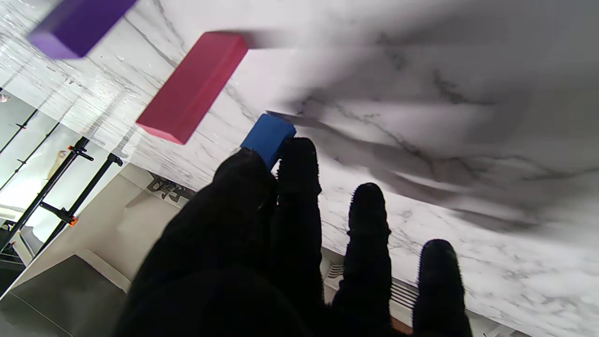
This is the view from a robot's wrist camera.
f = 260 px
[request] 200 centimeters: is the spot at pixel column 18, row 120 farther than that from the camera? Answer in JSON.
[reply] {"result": true}
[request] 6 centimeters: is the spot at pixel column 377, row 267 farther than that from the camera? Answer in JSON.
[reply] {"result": true}
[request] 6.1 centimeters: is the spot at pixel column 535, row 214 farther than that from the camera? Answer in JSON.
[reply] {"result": true}
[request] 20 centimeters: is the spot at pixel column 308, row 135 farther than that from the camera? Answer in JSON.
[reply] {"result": false}
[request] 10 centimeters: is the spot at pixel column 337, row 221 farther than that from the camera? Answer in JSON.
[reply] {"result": true}
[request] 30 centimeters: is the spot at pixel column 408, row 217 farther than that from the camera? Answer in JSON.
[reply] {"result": false}
